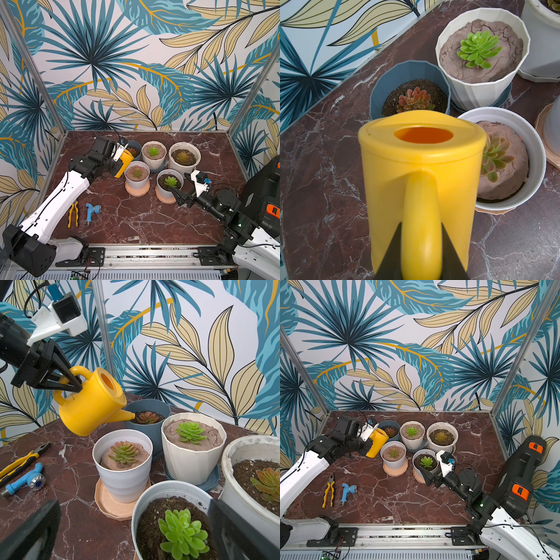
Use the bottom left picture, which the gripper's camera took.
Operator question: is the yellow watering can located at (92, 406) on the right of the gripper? no
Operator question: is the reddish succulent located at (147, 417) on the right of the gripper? yes
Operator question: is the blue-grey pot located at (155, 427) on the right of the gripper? yes
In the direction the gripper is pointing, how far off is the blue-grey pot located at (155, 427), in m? roughly 0.28 metres
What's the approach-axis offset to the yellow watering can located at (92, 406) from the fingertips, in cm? roughly 23 centimetres
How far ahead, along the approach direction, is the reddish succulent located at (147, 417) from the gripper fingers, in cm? roughly 34 centimetres
